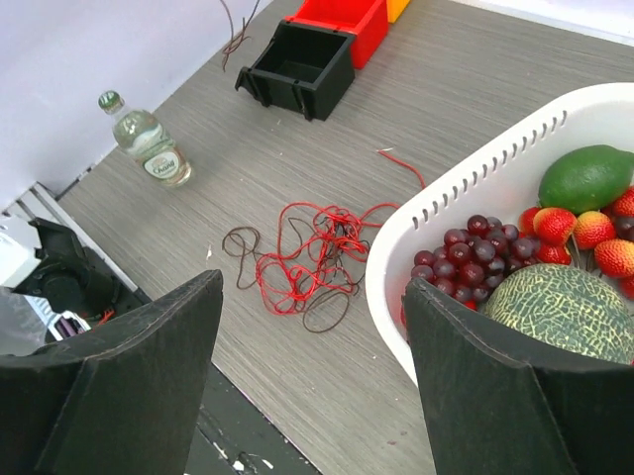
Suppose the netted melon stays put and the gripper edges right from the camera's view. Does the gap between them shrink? yes
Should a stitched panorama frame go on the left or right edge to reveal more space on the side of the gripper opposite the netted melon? left
